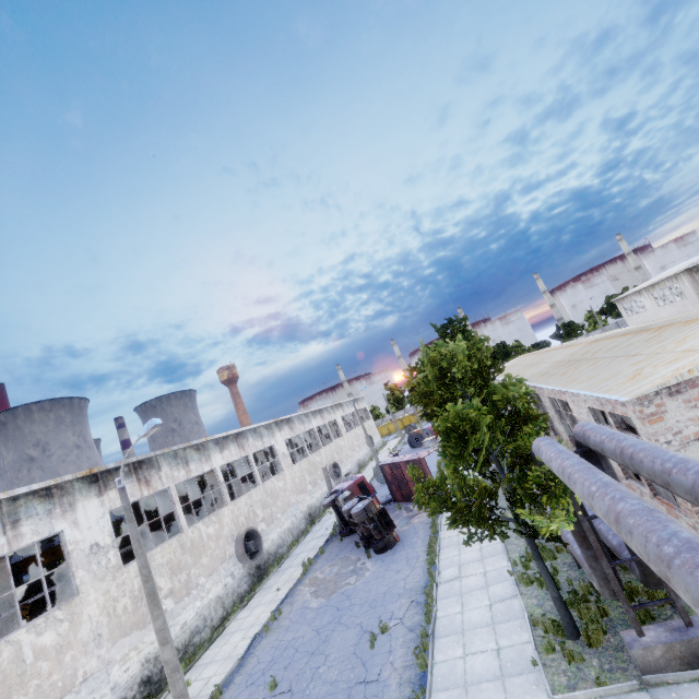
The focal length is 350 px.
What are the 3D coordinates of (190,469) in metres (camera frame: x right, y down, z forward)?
(-9.94, 7.48, 21.86)

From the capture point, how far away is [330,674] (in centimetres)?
1190

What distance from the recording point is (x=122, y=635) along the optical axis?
1479 centimetres

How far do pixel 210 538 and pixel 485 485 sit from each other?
18.0 metres

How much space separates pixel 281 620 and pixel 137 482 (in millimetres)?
10061

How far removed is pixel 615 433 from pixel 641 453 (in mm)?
1389

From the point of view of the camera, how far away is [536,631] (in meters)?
10.1

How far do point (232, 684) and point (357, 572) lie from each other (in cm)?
710

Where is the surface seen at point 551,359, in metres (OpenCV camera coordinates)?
(16.57, 0.85, 28.73)

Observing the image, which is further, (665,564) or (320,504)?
(320,504)

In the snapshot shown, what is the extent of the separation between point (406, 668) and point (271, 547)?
17159 millimetres

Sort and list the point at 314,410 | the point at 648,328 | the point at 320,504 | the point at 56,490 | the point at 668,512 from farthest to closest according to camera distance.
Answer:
the point at 314,410 > the point at 320,504 > the point at 648,328 > the point at 56,490 > the point at 668,512

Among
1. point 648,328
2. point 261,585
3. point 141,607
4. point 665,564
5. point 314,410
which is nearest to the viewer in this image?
point 665,564

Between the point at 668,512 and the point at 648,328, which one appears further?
the point at 648,328

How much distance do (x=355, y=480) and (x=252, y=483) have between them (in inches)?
1400

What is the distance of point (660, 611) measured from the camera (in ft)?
29.9

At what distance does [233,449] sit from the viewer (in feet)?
86.3

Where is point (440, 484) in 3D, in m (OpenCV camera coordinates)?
(2.56, 3.79, 9.82)

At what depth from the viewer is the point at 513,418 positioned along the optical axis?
988 cm

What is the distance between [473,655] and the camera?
10.2 metres

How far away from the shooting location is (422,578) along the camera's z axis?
15.4 meters

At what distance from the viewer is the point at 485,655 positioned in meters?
10.0
